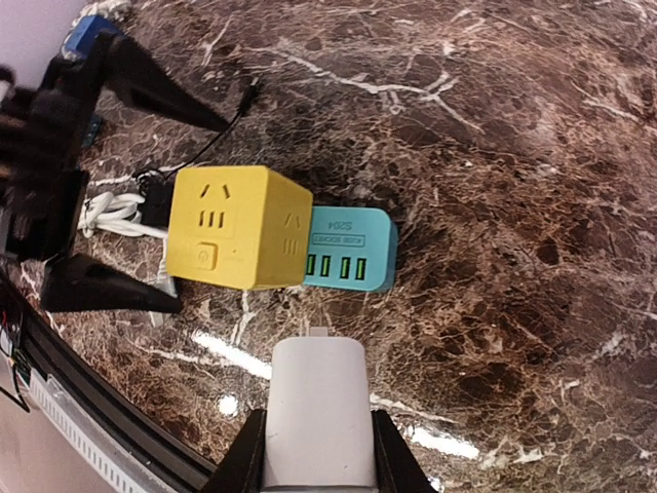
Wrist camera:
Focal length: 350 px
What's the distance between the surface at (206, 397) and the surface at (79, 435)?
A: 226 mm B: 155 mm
A
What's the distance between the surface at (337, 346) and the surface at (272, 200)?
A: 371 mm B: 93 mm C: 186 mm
B
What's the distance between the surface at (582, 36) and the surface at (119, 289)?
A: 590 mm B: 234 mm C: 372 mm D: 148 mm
C
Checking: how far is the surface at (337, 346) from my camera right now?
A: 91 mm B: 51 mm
A
